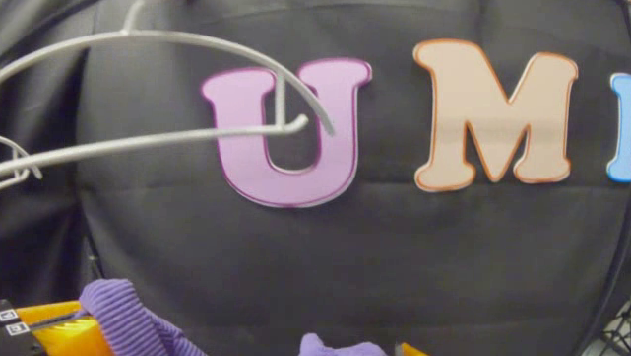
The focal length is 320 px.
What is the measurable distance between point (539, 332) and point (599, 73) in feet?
2.378

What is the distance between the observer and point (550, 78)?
0.433 m

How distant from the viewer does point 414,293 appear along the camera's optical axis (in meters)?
0.565

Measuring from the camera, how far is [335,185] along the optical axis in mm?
553

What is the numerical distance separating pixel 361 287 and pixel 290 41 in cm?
53.8

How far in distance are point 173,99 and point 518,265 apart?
0.788 m

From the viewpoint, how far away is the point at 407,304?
0.570 metres

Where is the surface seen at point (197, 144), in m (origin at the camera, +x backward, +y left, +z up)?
(-0.543, 0.216, 0.073)

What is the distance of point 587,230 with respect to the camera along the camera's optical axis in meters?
0.490

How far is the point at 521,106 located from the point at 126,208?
0.758 meters

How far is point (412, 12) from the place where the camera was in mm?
468

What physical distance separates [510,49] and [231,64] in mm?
502

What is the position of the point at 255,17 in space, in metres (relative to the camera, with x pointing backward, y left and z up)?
(-0.514, 0.129, 0.342)

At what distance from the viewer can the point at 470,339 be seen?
22.28 inches

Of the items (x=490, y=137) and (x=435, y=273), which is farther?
(x=435, y=273)

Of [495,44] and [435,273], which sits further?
[435,273]

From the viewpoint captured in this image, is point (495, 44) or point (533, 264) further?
point (533, 264)

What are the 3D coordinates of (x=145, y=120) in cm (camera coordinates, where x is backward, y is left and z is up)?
(-54.3, 33.8, 13.5)

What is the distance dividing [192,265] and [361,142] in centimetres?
42.5

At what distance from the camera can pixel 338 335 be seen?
0.602 meters

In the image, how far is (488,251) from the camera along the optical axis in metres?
0.532
